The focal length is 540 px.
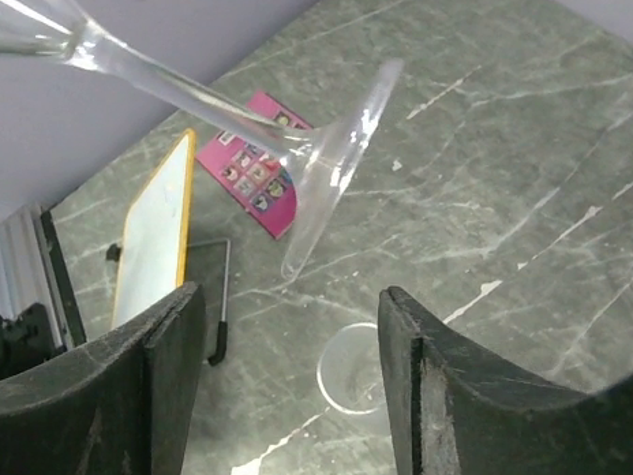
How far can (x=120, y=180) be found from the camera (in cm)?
78.3

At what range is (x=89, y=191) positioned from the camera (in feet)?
2.62

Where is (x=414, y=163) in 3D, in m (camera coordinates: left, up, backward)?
(-0.110, 0.084, -0.604)

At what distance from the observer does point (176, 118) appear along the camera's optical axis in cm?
79.6

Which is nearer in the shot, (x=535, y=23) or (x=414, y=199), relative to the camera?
(x=414, y=199)

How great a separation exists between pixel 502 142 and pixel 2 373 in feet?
1.98

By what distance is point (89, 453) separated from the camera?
0.07 m

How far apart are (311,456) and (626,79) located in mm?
494

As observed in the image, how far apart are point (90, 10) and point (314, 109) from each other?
1.041 ft

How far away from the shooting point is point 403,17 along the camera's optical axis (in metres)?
0.71

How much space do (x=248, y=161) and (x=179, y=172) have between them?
155 mm

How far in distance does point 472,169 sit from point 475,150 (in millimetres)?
24

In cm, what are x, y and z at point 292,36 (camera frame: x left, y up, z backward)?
(3.5, 29.4, -77.7)

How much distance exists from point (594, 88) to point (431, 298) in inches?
11.15

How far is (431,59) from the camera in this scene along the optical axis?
0.66 meters

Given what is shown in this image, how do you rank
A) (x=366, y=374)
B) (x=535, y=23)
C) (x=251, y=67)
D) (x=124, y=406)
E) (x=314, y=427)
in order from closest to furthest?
(x=124, y=406)
(x=366, y=374)
(x=314, y=427)
(x=535, y=23)
(x=251, y=67)

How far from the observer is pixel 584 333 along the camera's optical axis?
463 mm

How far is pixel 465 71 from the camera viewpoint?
633 mm

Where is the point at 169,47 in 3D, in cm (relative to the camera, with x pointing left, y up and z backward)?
(21.2, 27.6, -76.9)

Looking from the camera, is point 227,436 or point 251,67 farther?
point 251,67

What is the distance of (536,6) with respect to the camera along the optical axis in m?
0.64

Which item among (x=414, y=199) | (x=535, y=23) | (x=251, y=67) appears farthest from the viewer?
(x=251, y=67)

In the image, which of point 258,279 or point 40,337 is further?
point 40,337
